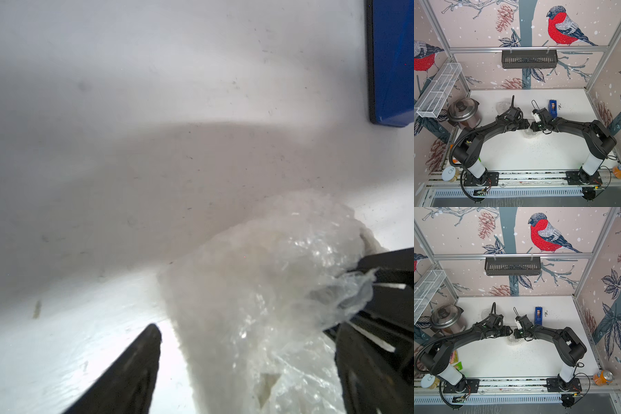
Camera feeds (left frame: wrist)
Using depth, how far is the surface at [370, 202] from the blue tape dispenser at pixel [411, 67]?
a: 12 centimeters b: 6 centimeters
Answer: a
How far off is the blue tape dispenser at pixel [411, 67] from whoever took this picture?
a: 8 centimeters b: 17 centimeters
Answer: b
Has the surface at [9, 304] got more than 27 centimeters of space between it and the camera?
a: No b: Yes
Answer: a
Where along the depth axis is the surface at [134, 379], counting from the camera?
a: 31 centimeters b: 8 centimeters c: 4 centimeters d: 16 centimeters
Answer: b
